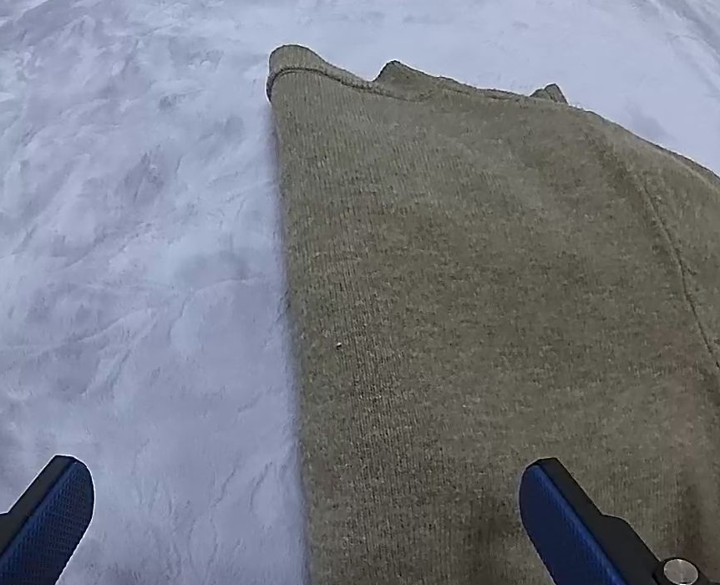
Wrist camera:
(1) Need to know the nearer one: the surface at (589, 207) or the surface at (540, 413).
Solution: surface at (540, 413)
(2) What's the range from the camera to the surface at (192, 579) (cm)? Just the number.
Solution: 15.0
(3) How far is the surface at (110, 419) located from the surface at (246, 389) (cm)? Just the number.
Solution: 5.5
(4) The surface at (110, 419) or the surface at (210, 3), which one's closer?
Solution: surface at (110, 419)
